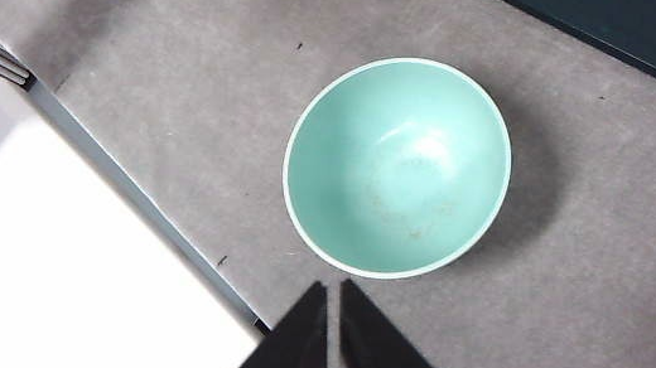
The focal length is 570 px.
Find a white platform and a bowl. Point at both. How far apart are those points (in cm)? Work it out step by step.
White platform: at (56, 280), depth: about 40.7 cm
Bowl: at (399, 166), depth: about 34.3 cm
Offset in the image plane: about 25.0 cm
Depth offset = 40.7 - 34.3 = 6.4 cm
Distance = sqrt(offset in the image plane^2 + depth offset^2) = sqrt(25.0^2 + 6.4^2) = 25.8 cm
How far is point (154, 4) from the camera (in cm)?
46.3
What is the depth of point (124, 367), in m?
0.367
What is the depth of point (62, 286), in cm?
40.4
